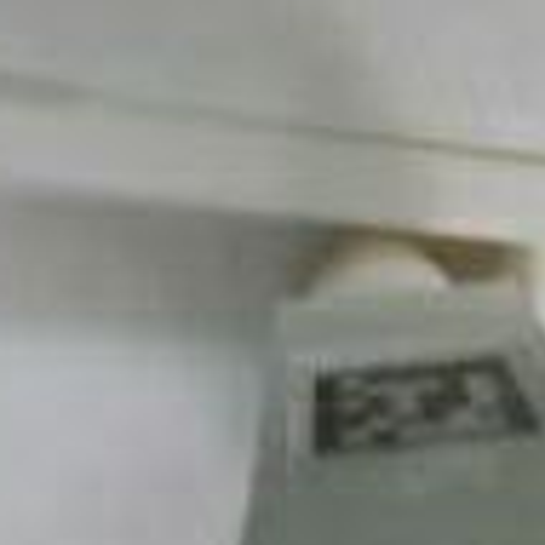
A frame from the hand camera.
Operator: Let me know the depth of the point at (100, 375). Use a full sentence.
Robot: Seen from the camera, the point at (100, 375) lies at a depth of 14.6cm.
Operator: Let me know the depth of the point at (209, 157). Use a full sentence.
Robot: Seen from the camera, the point at (209, 157) lies at a depth of 11.9cm.
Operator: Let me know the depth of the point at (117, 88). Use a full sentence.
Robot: Seen from the camera, the point at (117, 88) lies at a depth of 11.9cm.
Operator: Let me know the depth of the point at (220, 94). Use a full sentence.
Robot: Seen from the camera, the point at (220, 94) lies at a depth of 11.9cm.
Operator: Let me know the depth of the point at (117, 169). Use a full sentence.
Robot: Seen from the camera, the point at (117, 169) lies at a depth of 12.0cm.
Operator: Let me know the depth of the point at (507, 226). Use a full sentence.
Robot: Seen from the camera, the point at (507, 226) lies at a depth of 11.9cm.
